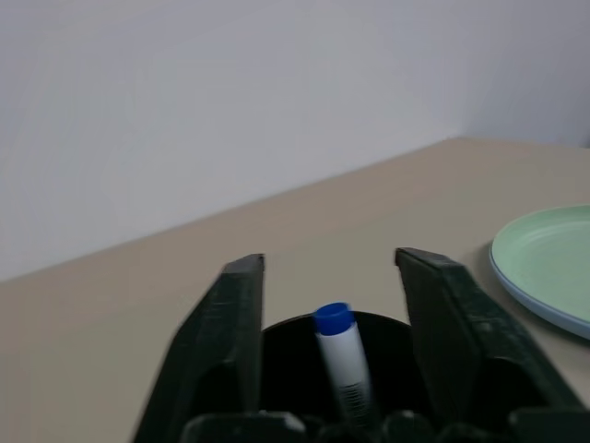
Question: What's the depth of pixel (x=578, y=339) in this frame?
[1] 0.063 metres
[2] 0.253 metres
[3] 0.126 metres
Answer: [2]

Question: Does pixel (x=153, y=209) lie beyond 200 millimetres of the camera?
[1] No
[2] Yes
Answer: [2]

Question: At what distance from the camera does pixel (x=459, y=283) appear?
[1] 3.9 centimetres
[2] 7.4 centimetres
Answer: [2]

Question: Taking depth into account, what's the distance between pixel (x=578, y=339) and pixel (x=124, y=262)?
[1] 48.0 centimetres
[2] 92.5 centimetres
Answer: [1]

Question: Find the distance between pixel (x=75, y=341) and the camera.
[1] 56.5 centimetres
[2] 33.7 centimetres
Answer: [2]

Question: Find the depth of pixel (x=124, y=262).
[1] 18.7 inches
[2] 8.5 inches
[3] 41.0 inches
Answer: [1]

